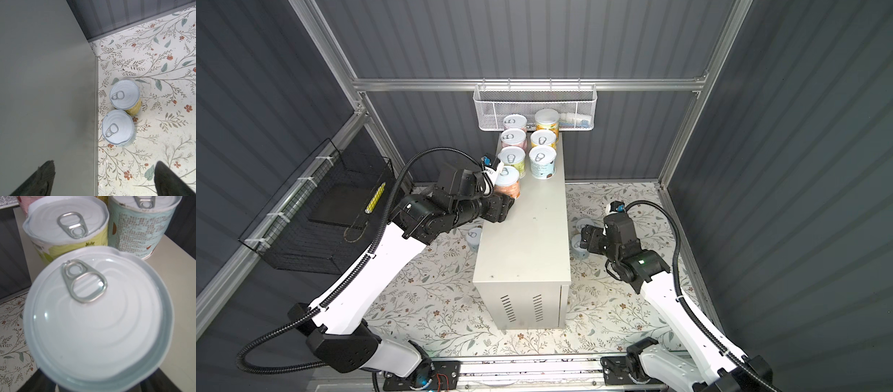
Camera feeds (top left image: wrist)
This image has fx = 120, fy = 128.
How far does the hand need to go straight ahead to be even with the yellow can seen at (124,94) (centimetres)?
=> 20.0 cm
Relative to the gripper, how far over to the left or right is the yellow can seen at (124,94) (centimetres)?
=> 5.3 cm right
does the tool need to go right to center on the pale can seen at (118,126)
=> Yep
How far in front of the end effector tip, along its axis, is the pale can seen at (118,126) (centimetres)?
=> 14.8 cm
